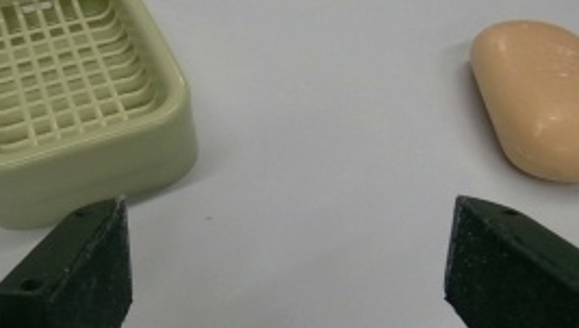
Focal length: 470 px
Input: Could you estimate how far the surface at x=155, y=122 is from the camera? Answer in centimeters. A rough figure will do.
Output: 16
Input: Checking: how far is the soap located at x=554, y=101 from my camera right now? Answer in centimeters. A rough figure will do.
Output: 20
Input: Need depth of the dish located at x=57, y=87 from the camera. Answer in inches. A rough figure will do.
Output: 7
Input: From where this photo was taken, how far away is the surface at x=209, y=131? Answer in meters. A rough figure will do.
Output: 0.20
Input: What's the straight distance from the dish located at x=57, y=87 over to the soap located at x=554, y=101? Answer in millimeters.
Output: 201
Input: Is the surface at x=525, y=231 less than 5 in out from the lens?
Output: Yep
